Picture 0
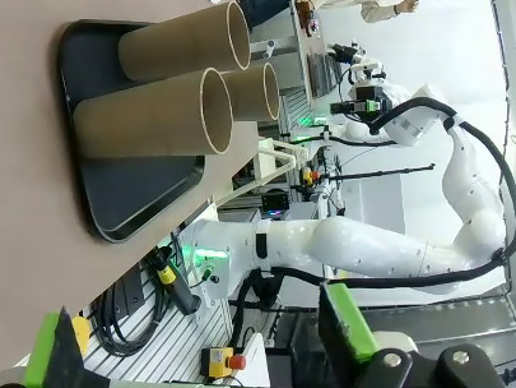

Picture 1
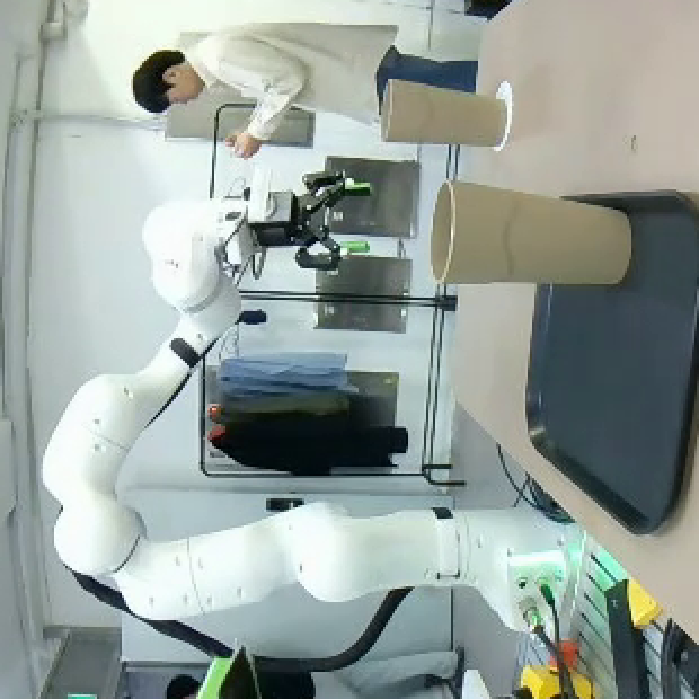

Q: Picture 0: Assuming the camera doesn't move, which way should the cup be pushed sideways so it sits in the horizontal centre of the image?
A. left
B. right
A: B
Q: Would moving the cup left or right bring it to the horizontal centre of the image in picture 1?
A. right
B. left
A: B
